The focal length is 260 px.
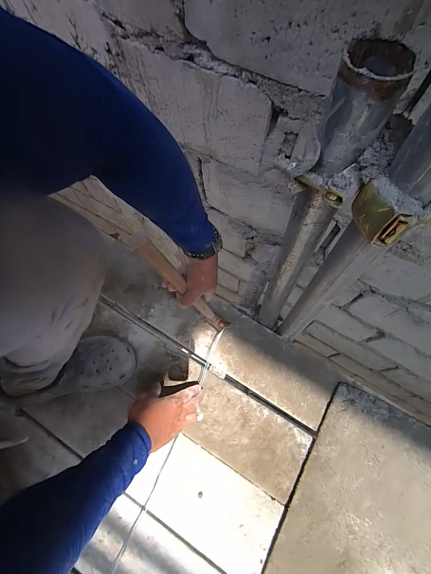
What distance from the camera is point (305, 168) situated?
222mm

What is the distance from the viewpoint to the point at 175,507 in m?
0.547

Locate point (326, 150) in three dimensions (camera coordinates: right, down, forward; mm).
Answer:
(94, -114, 217)

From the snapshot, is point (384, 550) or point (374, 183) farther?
point (384, 550)

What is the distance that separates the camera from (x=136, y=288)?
2.418ft

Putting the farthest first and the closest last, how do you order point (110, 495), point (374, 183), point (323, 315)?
point (323, 315) → point (110, 495) → point (374, 183)

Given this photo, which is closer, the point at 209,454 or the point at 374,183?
the point at 374,183

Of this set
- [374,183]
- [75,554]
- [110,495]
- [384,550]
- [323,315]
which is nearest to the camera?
[374,183]

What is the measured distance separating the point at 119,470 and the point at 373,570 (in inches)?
21.12

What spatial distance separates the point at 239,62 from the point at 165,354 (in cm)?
63.7

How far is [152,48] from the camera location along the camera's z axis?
1.824 ft

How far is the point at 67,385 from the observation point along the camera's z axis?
58.8cm

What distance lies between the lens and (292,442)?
58.3cm

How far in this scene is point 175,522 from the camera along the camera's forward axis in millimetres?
537

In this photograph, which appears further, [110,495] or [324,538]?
[324,538]

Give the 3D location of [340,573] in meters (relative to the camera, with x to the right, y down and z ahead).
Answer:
(0.241, 0.553, 0.479)

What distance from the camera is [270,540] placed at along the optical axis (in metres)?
0.514

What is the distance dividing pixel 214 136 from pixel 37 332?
570 mm

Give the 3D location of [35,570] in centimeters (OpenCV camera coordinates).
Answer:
(-17.5, 27.7, 25.4)

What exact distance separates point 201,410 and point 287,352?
252mm

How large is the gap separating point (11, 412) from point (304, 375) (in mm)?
720

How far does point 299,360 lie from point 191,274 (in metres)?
0.367

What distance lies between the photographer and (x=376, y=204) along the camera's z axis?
8.19 inches
